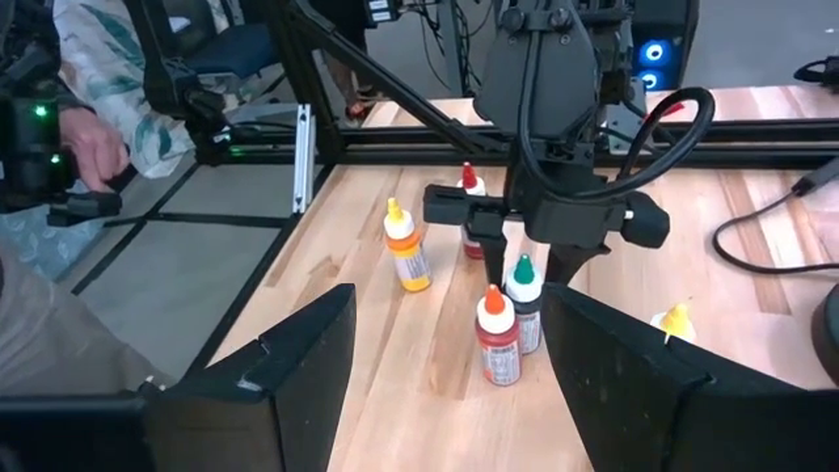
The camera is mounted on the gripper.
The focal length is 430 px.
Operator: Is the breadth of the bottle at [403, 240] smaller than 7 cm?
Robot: yes
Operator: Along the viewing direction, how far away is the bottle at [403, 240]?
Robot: about 41.4 cm
